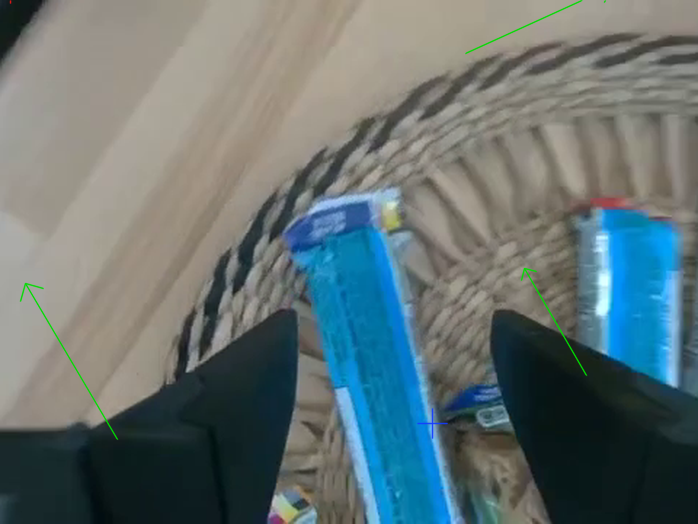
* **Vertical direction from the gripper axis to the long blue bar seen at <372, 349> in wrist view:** Down.
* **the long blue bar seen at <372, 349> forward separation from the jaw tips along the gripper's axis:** 0.02 meters.
